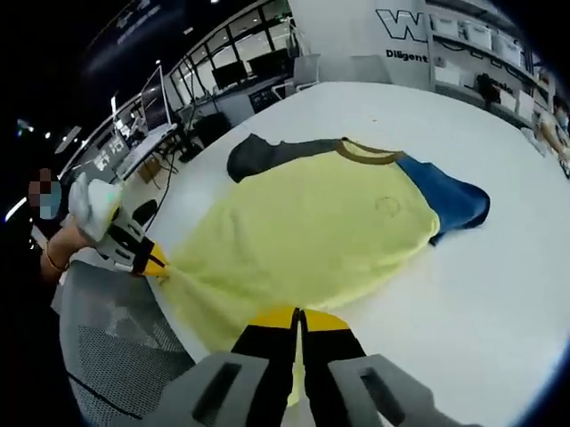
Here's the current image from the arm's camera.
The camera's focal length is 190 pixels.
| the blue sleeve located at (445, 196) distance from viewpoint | 0.193 m |
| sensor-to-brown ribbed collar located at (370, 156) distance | 0.304 m |
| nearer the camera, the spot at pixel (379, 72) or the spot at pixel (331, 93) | the spot at pixel (331, 93) |
